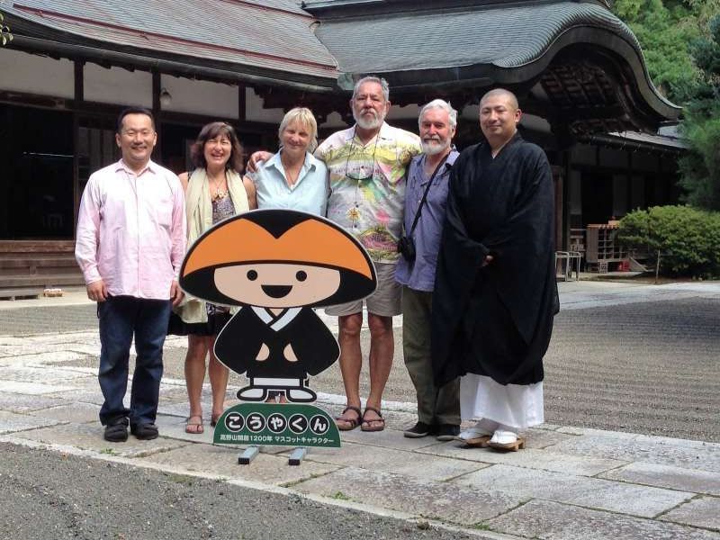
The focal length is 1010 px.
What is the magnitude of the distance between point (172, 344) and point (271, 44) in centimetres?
825

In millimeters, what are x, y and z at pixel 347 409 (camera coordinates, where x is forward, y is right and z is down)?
(5750, -69, 796)

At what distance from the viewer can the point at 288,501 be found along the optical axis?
13.5 feet

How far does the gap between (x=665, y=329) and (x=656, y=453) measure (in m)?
6.85

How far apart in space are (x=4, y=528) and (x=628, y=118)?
15.9m

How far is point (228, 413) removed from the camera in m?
5.05

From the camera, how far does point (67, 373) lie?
24.8 feet

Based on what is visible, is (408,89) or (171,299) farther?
(408,89)

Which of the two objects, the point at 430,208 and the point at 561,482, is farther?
the point at 430,208

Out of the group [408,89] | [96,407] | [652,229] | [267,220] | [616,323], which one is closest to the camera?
[267,220]

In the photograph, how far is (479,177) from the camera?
5164mm

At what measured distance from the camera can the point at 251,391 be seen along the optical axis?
5125mm

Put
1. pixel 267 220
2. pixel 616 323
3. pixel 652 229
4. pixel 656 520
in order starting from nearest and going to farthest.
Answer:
pixel 656 520 → pixel 267 220 → pixel 616 323 → pixel 652 229

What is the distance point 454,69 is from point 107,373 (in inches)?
391

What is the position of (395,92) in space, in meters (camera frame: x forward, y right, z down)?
(15.09, 0.53, -2.65)

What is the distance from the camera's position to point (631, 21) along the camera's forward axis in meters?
31.3

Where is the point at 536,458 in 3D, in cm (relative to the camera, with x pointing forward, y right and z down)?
(495, 87, 92)

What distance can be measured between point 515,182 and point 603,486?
1.57 m

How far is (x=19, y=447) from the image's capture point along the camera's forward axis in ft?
16.7

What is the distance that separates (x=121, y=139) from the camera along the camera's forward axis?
214 inches

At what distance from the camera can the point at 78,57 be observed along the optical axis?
41.4 ft

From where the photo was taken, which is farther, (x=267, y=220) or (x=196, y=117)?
(x=196, y=117)

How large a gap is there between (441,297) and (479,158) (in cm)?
74
